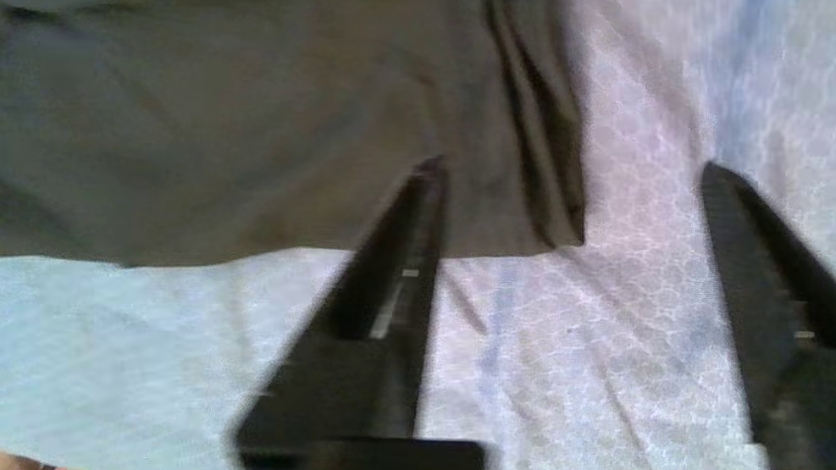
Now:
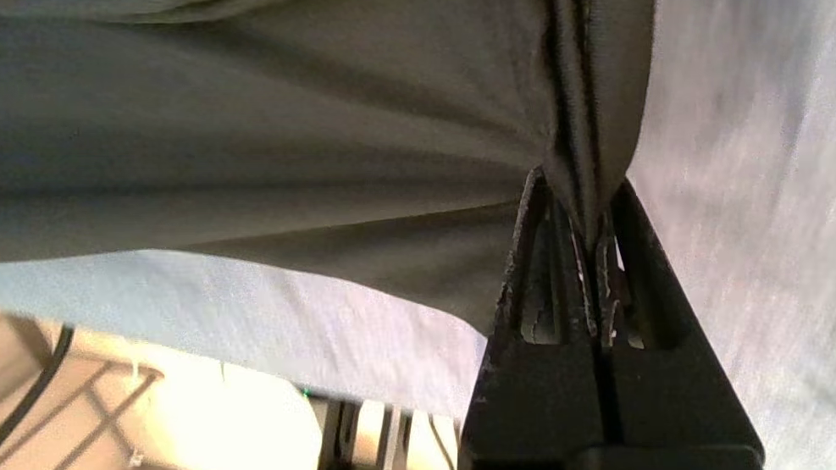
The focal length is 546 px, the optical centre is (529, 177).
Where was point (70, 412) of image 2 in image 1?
out of view
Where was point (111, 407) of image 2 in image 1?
out of view
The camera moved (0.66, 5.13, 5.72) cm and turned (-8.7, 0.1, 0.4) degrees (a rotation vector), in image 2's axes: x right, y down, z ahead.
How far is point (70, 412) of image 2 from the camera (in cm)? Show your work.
In image 1: out of view, so can't triangulate
Depth by eye ≈ 128.8 cm
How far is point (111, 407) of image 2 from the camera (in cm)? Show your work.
In image 1: out of view, so can't triangulate
Depth by eye ≈ 136.4 cm
